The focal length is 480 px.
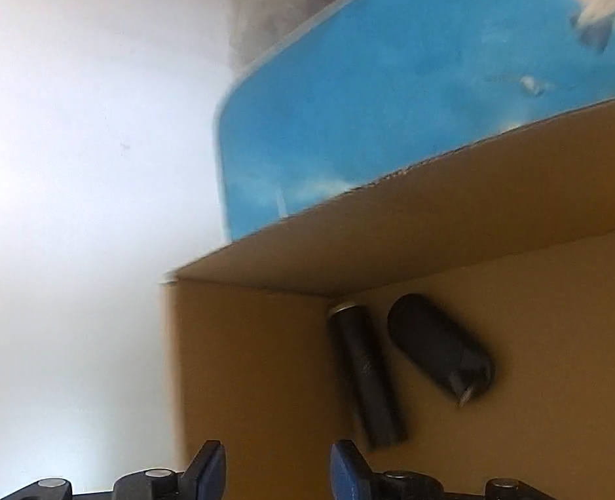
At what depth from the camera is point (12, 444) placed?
23.05 inches

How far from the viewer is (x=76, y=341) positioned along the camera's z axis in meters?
0.705

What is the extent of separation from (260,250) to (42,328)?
2.069 feet

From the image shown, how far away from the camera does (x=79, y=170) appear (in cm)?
77.0

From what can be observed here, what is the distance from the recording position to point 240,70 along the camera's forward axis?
109.2cm

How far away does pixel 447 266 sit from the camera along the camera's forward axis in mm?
223

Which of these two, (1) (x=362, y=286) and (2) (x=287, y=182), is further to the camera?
(2) (x=287, y=182)

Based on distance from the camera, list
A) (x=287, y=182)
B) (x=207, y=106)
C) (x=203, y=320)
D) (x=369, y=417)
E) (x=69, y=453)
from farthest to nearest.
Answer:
(x=207, y=106) > (x=69, y=453) > (x=287, y=182) > (x=369, y=417) > (x=203, y=320)

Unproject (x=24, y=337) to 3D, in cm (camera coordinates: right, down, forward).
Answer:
(-42.6, 11.8, 64.3)

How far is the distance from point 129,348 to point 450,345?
68.0 cm

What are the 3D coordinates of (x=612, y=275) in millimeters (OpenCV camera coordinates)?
(129, 5, 179)

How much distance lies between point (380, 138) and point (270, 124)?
95 millimetres

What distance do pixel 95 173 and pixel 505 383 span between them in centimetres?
76.7

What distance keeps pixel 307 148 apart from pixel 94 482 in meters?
0.649

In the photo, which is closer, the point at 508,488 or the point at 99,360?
the point at 508,488

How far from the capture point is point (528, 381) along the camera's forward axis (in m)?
0.197

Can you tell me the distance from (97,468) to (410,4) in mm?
754

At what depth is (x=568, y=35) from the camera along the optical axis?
0.660 feet

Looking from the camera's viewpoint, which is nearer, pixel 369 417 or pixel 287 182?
pixel 369 417

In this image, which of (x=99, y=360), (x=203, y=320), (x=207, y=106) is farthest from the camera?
(x=207, y=106)

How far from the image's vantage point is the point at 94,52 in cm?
82.9

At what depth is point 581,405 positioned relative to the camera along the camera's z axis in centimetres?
17.9

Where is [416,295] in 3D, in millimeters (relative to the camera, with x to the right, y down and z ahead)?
(53, 21, 233)
